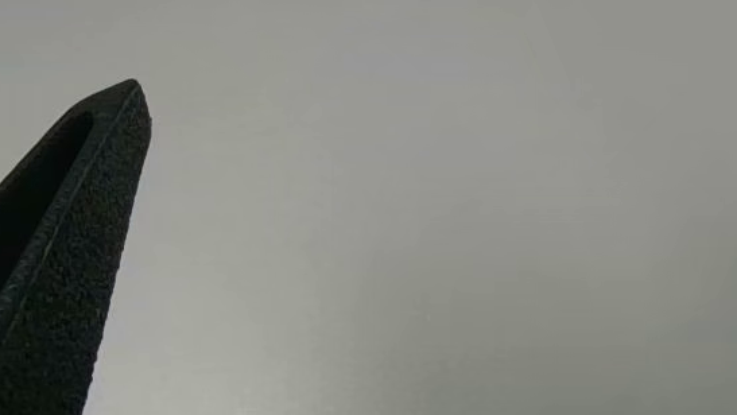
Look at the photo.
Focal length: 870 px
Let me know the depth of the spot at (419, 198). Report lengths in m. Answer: Somewhere near 0.263 metres.
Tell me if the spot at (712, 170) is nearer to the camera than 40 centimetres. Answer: Yes
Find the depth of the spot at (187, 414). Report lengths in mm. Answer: Depth: 228 millimetres.
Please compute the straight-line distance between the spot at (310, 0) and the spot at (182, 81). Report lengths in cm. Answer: Straight line: 6.0 centimetres.
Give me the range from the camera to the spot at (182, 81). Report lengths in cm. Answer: It's 30.9 centimetres away.
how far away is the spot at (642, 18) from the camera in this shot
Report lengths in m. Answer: The depth is 0.305 metres.
